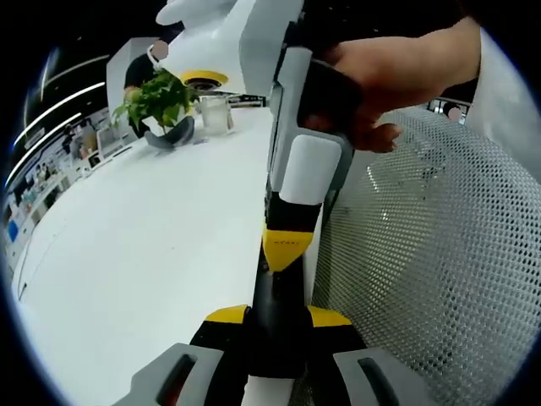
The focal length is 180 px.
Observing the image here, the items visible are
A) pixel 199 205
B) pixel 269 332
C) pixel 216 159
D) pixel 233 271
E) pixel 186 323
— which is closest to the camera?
pixel 269 332

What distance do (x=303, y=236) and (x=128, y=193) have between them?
380mm

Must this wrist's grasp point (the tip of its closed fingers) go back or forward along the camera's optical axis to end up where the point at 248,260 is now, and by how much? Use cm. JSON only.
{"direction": "forward", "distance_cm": 4.0}

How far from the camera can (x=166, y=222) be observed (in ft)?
0.673

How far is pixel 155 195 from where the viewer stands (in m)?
0.258

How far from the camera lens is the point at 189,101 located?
1.531ft

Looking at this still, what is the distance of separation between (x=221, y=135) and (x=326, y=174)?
55.3 centimetres

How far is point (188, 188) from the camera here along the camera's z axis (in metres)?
0.271

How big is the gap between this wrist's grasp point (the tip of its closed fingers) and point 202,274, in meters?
0.074

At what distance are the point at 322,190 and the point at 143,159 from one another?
1.960 feet

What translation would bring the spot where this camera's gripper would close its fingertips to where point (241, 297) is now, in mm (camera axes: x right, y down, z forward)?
(-29, 16, 10)

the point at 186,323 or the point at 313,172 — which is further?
the point at 186,323

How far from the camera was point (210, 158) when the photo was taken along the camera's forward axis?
366 millimetres

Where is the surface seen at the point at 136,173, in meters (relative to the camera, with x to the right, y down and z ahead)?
(-0.369, -0.109, 0.344)

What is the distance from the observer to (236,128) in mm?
597

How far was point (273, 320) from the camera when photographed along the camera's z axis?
0.306ft

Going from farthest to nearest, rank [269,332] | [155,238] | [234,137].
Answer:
[234,137]
[155,238]
[269,332]

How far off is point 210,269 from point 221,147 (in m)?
0.360

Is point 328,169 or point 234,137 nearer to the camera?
point 328,169

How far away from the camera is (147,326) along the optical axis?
0.101m

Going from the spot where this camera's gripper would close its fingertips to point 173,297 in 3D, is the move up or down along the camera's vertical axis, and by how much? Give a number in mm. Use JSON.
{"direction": "down", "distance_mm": 22}

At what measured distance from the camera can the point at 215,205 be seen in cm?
23.3

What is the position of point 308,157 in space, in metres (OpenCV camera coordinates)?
(0.011, -0.021, 0.062)

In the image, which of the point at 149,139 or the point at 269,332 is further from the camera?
the point at 149,139

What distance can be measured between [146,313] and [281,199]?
158 millimetres

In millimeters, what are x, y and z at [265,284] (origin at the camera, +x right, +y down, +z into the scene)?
(-10, 47, 116)

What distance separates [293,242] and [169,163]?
16.23 inches
